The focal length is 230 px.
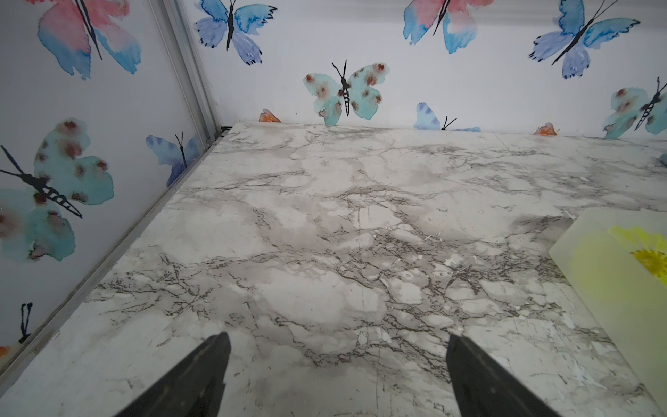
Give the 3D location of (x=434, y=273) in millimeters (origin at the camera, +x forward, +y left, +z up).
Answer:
(225, -94, -55)

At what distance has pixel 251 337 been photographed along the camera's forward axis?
7.13 inches

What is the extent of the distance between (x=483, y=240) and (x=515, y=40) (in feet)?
1.057

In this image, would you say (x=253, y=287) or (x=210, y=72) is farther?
(x=210, y=72)

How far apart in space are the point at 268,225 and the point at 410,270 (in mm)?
158

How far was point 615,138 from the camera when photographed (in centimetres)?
44.0

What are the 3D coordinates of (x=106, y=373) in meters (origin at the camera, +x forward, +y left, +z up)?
(0.163, 0.162, -0.105)

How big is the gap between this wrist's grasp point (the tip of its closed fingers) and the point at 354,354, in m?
0.094

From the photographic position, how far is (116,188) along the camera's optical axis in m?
0.303

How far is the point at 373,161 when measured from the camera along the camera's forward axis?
0.365 m

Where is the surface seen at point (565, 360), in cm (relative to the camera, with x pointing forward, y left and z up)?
(17.5, -17.1, -10.4)

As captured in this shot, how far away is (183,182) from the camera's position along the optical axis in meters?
0.325

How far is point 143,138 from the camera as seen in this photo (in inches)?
13.31

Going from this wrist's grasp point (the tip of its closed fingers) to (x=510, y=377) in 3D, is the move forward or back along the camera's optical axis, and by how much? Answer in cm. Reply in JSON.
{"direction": "back", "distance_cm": 2.5}

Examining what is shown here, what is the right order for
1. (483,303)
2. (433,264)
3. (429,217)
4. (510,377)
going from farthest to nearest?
(429,217)
(433,264)
(483,303)
(510,377)

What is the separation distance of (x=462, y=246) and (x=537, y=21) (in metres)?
0.357

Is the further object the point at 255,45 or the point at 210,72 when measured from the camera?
the point at 210,72

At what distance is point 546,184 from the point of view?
13.02 inches

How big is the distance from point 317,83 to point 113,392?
17.12 inches

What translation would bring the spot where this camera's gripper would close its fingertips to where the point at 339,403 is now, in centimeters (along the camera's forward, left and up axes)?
(5.9, -0.1, -6.7)

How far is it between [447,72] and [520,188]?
0.214 m

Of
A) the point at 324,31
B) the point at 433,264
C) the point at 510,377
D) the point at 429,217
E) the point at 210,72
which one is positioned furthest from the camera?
the point at 210,72

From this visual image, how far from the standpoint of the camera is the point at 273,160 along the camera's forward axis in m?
0.359

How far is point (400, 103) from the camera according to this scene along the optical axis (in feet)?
1.411

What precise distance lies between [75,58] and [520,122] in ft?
2.142

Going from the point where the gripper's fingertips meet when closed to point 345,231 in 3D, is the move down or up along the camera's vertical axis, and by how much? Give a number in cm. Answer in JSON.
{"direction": "up", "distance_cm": 3.0}

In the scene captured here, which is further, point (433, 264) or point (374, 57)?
point (374, 57)
